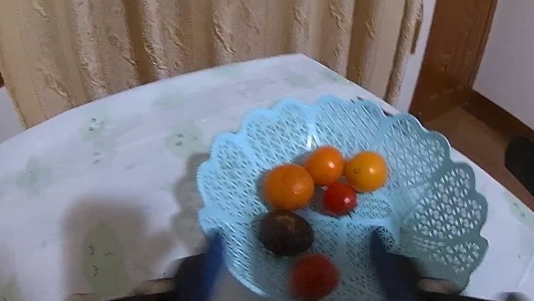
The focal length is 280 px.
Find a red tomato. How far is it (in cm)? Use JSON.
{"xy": [340, 197], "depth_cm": 21.5}
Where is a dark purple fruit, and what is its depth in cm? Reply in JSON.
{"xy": [285, 233], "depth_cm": 18.7}
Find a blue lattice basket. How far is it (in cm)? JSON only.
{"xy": [428, 213], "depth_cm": 21.7}
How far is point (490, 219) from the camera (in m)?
0.23
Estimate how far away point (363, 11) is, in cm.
76.2
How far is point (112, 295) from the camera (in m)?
0.16
